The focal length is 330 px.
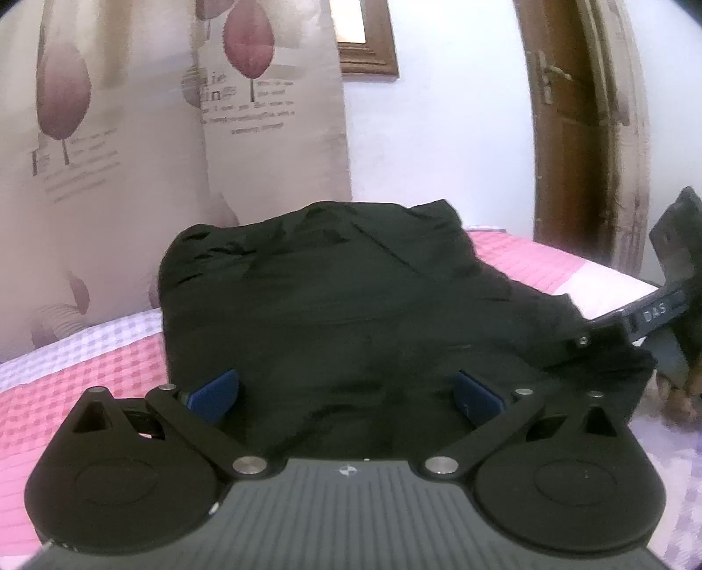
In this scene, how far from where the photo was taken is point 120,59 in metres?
0.27

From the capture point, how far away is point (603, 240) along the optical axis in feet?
3.15

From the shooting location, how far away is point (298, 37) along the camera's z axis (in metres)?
0.38

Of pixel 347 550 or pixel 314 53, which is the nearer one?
pixel 347 550

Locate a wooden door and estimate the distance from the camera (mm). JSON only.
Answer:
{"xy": [570, 145], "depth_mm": 801}

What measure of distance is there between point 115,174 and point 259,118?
8.54 inches

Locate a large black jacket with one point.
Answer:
(351, 298)

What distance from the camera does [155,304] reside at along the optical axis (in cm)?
44.4

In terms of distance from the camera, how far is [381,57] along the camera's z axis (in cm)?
47.7

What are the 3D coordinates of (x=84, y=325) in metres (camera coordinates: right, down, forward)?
(-0.419, 0.054, 0.390)

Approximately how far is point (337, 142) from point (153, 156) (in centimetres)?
29.0

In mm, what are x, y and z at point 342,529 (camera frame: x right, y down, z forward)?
(-1, 37, 41)

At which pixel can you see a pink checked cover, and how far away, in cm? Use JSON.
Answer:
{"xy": [88, 376], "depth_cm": 30.0}

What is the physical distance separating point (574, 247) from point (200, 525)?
1.25 metres

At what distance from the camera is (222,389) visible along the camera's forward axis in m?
0.11

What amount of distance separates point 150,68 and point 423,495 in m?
0.51

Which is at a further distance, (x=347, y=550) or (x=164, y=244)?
(x=164, y=244)

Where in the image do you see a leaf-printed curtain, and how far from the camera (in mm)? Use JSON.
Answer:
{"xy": [131, 153], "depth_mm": 343}

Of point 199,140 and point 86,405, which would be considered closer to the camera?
point 86,405

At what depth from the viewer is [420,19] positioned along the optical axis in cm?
48.4

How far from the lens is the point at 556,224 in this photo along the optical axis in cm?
87.1
